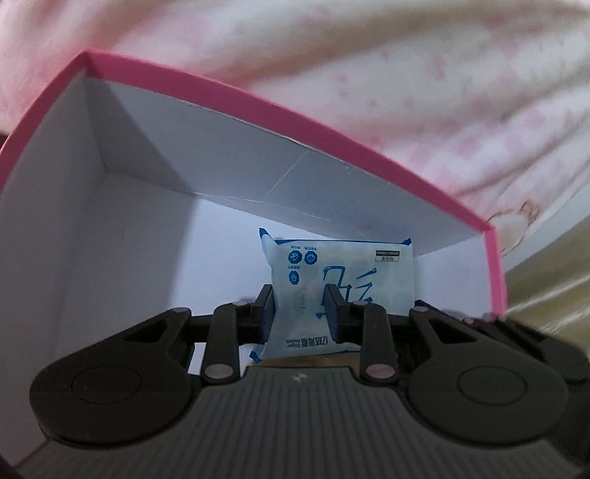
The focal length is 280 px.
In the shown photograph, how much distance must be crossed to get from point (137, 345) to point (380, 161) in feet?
0.423

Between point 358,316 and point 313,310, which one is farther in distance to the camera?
point 313,310

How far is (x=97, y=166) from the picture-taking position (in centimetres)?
14.0

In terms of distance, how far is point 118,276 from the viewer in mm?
146

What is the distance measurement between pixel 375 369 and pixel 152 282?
0.147 m

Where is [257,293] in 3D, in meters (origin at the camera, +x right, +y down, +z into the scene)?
(-0.028, 0.046, 0.187)

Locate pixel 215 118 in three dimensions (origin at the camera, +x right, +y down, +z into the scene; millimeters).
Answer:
(-37, -49, 113)

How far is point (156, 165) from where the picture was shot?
0.149 m

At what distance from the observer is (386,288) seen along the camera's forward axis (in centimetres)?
17.6

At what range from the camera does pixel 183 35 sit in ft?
0.306

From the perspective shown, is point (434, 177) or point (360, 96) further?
point (434, 177)

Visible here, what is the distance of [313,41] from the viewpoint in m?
0.108

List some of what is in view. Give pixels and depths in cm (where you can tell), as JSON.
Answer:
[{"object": "light blue wet-wipe pack", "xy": [343, 280], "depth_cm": 16.1}, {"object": "yellowish satin cloth", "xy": [553, 295]}, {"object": "pink-rimmed white box", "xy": [229, 96], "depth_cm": 10.1}]

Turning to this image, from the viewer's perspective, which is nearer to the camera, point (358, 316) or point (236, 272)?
point (358, 316)

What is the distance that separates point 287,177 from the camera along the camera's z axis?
15.1 centimetres

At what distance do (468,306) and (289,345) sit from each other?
14.4cm

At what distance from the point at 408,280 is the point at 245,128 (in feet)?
0.486

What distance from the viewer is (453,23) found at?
97mm
